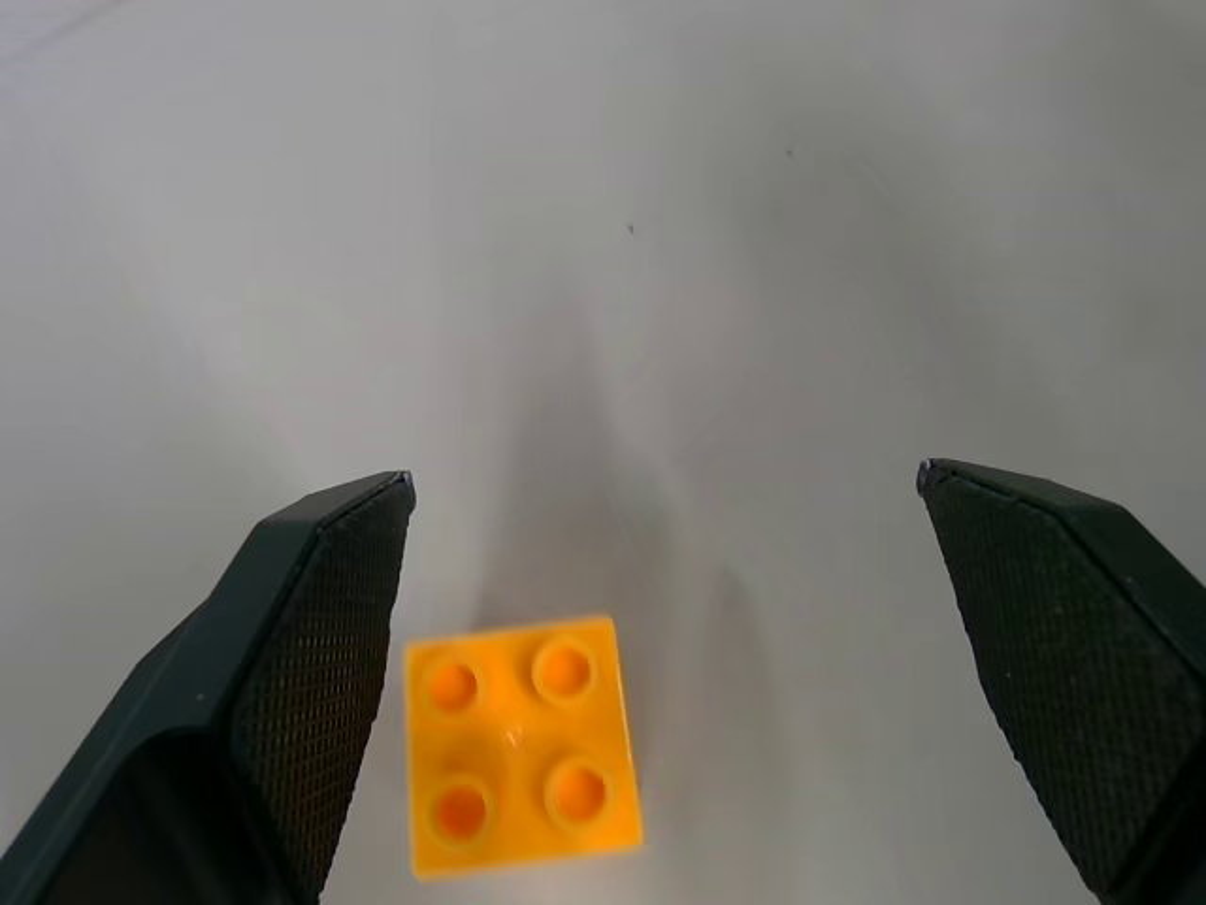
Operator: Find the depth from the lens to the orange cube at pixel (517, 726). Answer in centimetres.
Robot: That's 10.7 cm.
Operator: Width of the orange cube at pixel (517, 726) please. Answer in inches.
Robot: Around 1.2 in across.
